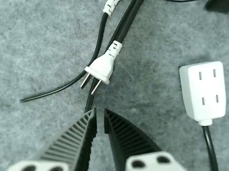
Q: If you measured the white two-socket outlet located at column 202, row 93 with a tape, what would you get along its longest side?
A: 0.042 m
Q: how far away is the loose white plug located at column 102, row 68 from the white two-socket outlet located at column 202, row 93
A: 0.075 m
